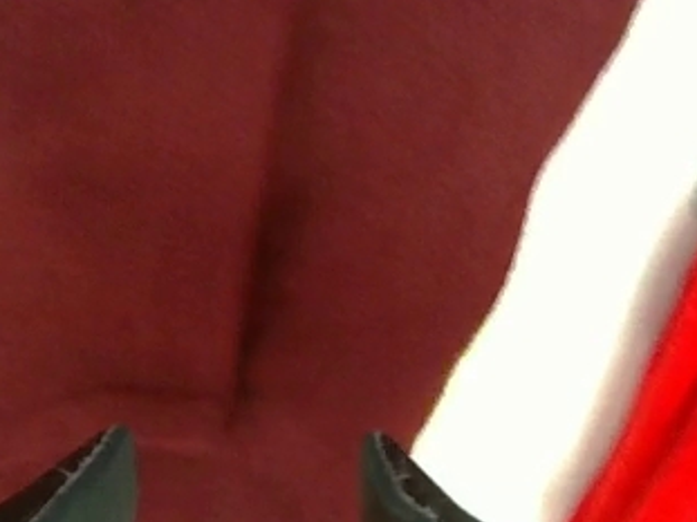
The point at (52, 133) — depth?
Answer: around 17.4cm
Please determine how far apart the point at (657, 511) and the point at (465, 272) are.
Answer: around 6.2cm
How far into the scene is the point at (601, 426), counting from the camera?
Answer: around 20.4cm
